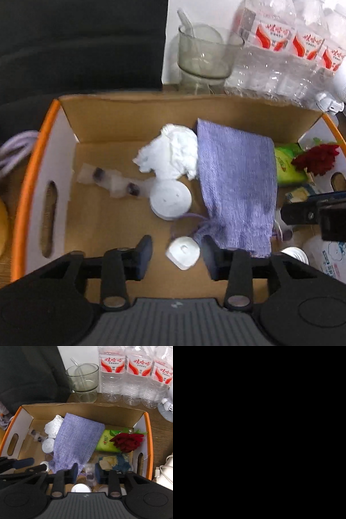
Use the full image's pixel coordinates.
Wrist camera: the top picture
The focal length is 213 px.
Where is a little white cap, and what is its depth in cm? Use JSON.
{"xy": [184, 252], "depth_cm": 18.0}
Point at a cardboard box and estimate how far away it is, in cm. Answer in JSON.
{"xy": [36, 179], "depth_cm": 13.7}
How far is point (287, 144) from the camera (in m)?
0.270
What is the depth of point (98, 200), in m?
0.201
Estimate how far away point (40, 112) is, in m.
0.201
